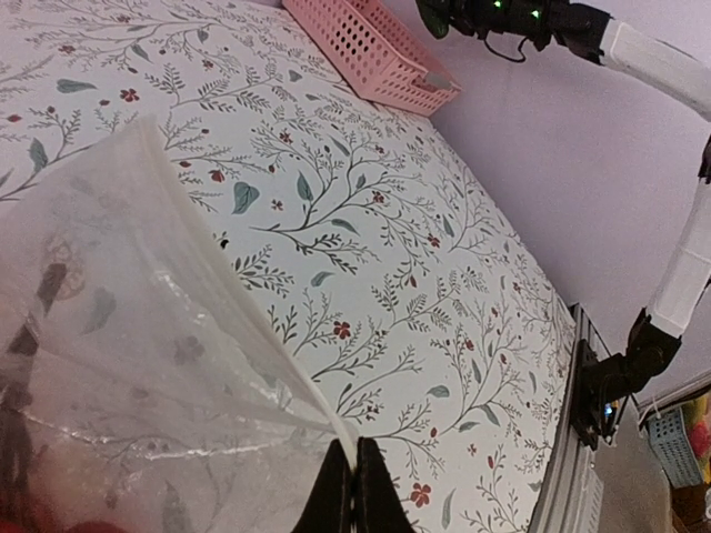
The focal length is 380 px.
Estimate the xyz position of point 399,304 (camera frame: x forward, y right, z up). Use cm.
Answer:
(29.7, 3.8, -3.5)

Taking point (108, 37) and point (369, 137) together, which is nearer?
point (108, 37)

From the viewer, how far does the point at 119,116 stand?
8.67 inches

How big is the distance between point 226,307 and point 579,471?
1.369 ft

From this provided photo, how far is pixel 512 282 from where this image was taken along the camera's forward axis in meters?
0.46

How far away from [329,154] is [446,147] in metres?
0.30

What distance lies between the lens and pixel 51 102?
18.7 cm

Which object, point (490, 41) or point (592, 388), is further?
point (490, 41)

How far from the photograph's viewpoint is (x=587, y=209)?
55.0 centimetres

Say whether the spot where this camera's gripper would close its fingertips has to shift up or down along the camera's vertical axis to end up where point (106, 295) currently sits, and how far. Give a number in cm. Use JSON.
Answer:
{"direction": "up", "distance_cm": 3.4}

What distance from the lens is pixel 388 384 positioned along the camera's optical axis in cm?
24.6

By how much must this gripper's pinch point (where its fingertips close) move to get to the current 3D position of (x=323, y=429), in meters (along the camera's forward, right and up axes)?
(0.104, -0.016, -0.042)

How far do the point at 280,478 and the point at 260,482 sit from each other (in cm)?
1.1

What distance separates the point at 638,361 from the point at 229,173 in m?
0.50

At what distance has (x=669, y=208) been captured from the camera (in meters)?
0.47

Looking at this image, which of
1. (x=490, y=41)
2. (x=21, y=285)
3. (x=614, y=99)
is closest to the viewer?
(x=21, y=285)

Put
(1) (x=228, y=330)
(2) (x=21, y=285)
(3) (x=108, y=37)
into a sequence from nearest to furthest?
(2) (x=21, y=285) → (1) (x=228, y=330) → (3) (x=108, y=37)

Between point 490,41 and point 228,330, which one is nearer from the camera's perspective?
point 228,330

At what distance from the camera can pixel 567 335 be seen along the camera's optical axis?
50.4 cm

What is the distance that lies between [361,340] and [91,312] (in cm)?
16.9

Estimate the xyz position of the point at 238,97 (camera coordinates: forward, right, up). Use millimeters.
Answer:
(316, -105, 151)

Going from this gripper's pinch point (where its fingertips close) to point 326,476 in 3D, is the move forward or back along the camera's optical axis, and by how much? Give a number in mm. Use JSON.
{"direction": "back", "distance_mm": 21}

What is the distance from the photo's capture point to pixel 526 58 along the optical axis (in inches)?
20.76

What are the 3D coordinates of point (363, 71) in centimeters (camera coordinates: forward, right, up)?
(45.9, 1.6, 25.1)

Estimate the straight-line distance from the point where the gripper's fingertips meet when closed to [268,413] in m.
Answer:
0.10

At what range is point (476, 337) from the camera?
34.1 cm

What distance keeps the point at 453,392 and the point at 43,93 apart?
38.1 cm
